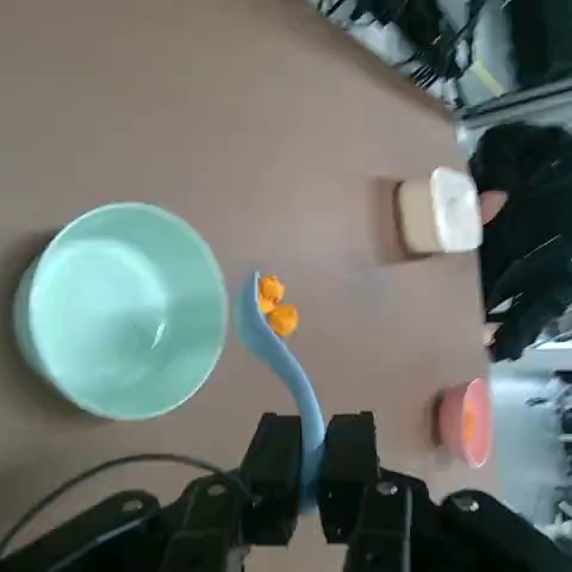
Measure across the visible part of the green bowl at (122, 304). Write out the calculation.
Actual span ≈ 11.9 cm
Opposite edges: (59, 390), (196, 233)
Apparent span = √((196 − 59)² + (390 − 233)²) = 208 px
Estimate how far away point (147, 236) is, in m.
0.292
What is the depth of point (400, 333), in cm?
65.2
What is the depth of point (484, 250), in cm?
154.5
